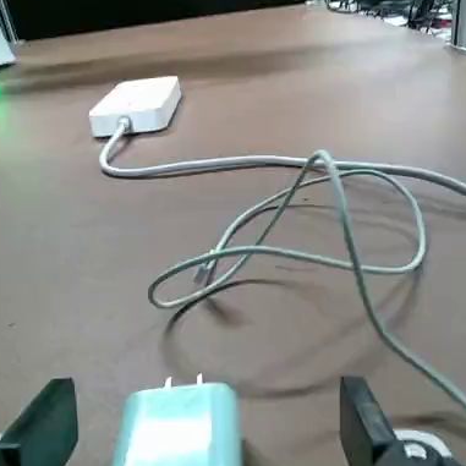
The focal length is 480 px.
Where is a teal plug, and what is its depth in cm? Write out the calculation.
Location: (177, 442)
Edges: (116, 442), (240, 442)
Size in the image = 240 - 116 = 124 px
Physical size ≈ 4.1 cm
Distance = focal length · physical size / size in the image = 480 · 4.1 / 124 = 15.9 cm
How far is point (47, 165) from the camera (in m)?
0.482
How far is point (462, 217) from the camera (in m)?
0.303
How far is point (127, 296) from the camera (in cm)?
26.9
